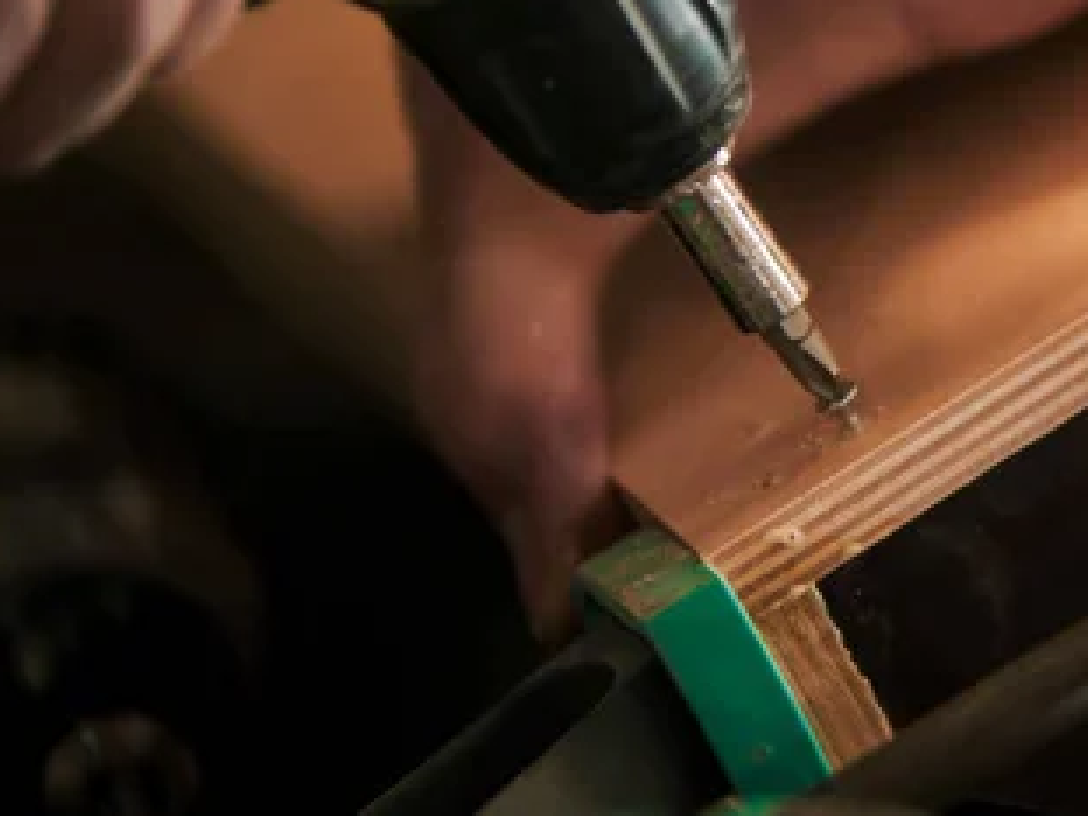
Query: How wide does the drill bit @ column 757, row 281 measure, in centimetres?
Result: Probably around 1 centimetre.
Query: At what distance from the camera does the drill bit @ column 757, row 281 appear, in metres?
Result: Close to 0.37 metres.
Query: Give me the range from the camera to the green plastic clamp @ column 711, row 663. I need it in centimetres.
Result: 36 centimetres, roughly.
